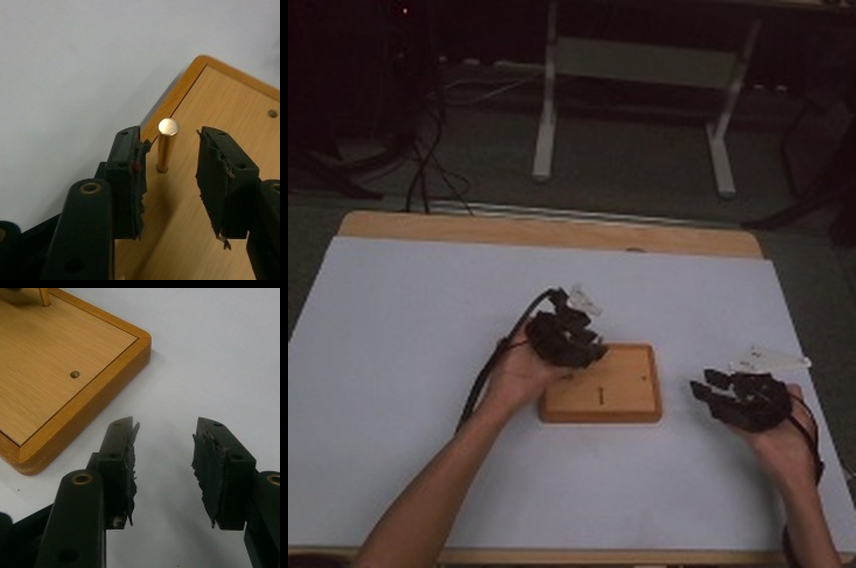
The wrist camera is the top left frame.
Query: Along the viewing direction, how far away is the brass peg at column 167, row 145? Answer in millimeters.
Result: It's about 87 mm away.
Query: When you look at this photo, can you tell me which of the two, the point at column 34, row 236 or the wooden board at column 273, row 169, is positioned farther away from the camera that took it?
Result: The more distant is the wooden board at column 273, row 169.
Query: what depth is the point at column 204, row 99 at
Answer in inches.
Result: Its depth is about 5.9 in.
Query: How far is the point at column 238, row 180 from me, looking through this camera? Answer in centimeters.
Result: Somewhere near 7.4 cm.
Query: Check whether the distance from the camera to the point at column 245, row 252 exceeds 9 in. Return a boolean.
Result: false
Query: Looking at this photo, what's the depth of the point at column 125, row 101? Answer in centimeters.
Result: The depth is 17.3 cm.
